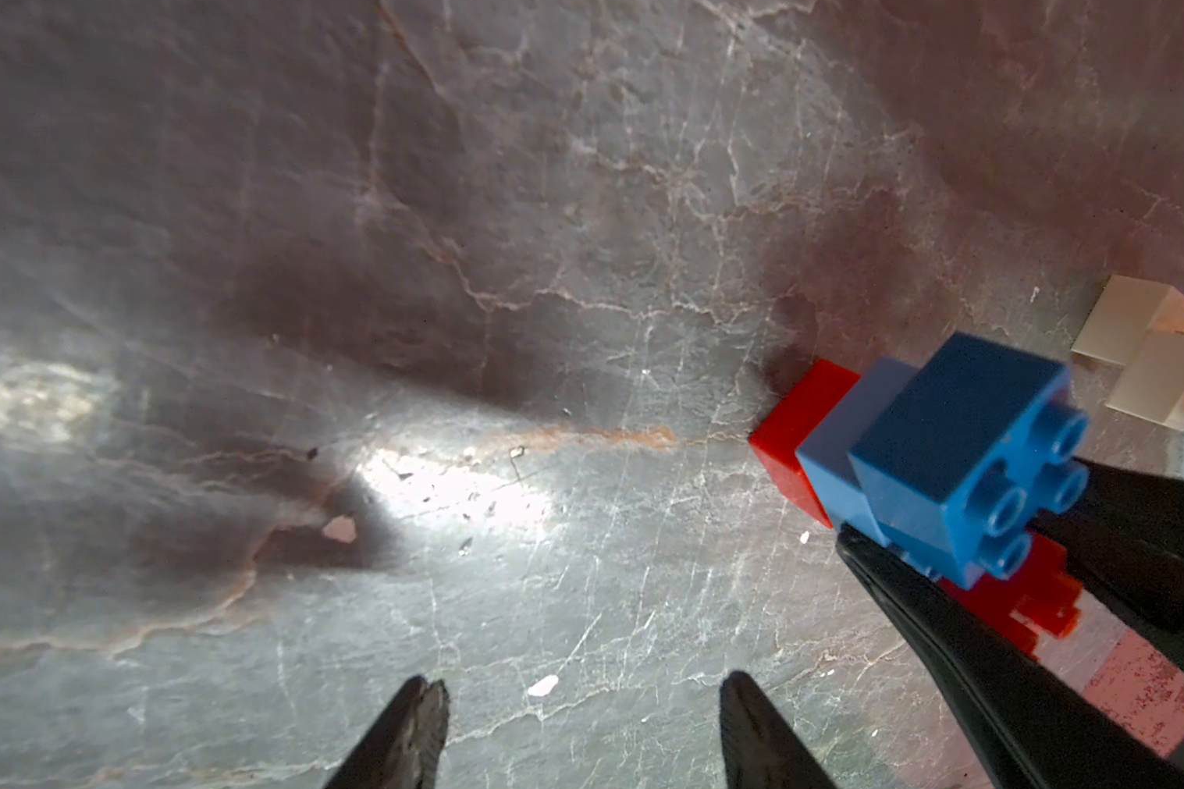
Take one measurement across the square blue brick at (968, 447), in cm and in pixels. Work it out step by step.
Physical span: about 3.3 cm
Edge pixels: (902, 389), (1039, 509)
Span in the image = sqrt((1039 - 902)^2 + (509 - 389)^2) = 182 px
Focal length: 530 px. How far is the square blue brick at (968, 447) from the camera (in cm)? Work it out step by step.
Distance = focal length * physical span / span in the image = 530 * 3.3 / 182 = 9.6 cm
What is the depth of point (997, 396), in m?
0.092
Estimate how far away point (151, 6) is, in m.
0.066
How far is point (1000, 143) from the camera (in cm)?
15.3
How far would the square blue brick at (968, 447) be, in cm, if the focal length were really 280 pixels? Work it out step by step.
Distance = focal length * physical span / span in the image = 280 * 3.3 / 182 = 5.1 cm
